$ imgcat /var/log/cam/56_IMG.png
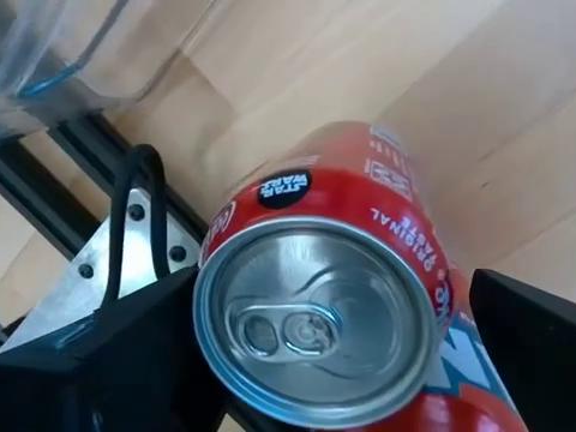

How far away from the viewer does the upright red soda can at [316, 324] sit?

3.0 inches.

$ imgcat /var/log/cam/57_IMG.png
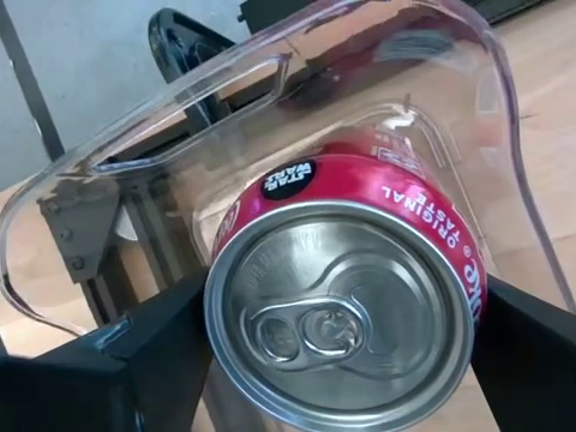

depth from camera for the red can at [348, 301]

2.9 inches.

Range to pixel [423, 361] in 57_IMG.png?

3.0 inches.

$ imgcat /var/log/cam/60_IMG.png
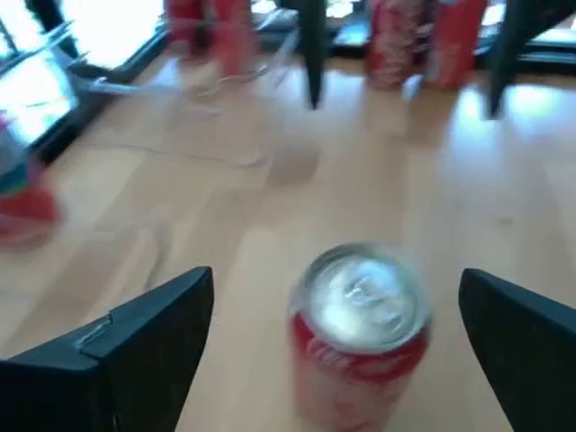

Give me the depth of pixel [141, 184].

15.4 inches.

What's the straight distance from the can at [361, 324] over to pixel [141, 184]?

12.0 inches.

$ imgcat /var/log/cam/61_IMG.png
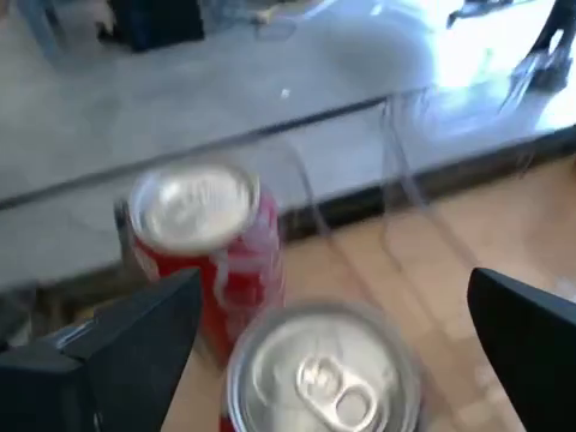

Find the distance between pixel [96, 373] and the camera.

2.4 inches.

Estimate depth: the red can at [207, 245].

5.7 inches.

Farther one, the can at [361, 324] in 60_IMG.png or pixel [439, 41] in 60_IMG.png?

Pixel [439, 41] in 60_IMG.png.

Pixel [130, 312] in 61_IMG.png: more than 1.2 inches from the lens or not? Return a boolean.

True

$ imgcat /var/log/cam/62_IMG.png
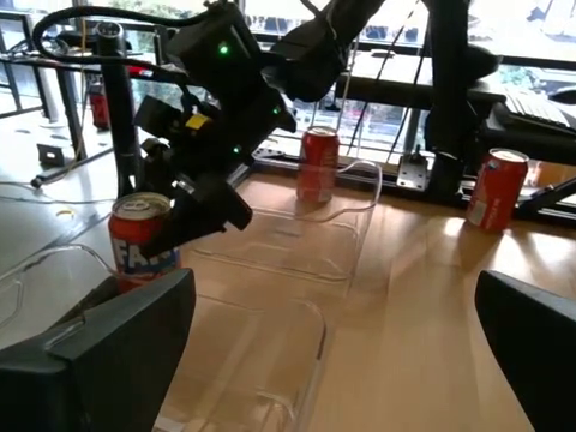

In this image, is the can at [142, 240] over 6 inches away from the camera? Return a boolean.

True

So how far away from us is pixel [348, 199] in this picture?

26.6 inches.

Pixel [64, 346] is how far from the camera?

2.5 inches.

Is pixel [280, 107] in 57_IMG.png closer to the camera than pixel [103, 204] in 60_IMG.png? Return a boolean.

True

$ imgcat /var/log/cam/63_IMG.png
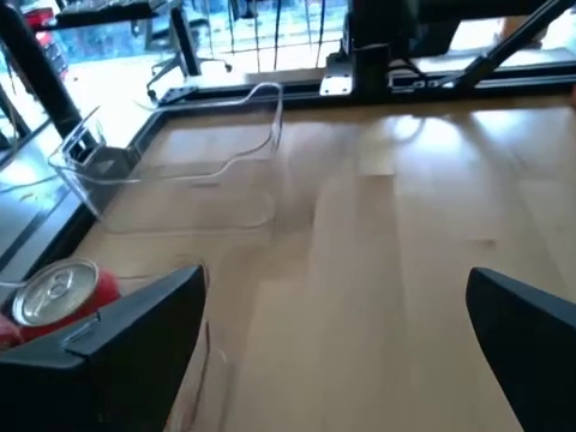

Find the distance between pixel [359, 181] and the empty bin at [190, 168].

9.6 inches.

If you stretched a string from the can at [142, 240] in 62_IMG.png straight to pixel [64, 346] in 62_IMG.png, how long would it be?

12.1 inches.

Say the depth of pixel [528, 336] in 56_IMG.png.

3.2 inches.

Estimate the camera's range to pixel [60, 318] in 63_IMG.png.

9.0 inches.

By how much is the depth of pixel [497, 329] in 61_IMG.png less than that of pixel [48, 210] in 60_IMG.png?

9.8 inches.

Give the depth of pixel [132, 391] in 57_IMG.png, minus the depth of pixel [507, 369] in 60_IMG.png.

-0.9 inches.

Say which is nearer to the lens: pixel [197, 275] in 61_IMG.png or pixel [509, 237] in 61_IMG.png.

Pixel [197, 275] in 61_IMG.png.

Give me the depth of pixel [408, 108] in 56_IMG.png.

7.0 inches.

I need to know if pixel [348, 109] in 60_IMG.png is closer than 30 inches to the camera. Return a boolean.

True

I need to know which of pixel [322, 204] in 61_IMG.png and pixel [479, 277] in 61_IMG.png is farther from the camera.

Pixel [322, 204] in 61_IMG.png.

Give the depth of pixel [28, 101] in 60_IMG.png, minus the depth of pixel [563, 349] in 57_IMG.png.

16.5 inches.

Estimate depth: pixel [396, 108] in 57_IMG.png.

6.9 inches.

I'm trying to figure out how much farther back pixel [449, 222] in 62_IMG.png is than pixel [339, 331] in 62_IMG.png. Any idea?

8.7 inches.

